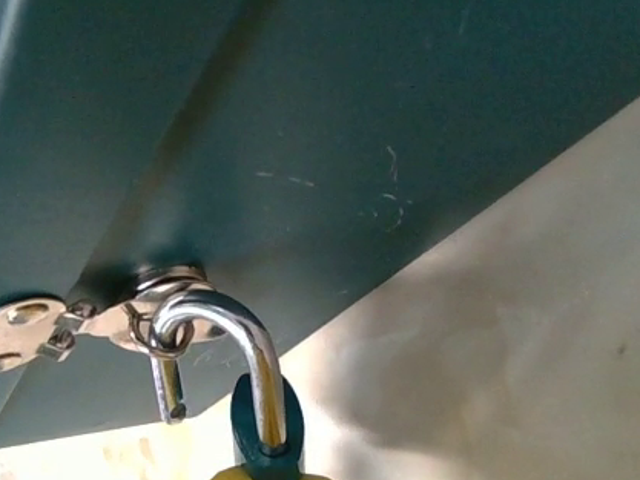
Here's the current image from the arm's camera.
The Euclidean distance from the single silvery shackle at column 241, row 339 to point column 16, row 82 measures 4.6 cm.
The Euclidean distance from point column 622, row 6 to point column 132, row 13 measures 4.9 cm.
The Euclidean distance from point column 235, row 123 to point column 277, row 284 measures 4.4 cm.
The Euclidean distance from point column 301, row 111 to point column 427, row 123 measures 1.7 cm.
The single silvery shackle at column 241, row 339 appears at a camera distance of 8.2 cm.
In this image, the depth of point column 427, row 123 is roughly 7.3 cm.
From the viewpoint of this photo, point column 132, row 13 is 4.5 cm away.
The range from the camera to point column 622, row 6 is 6.5 cm.
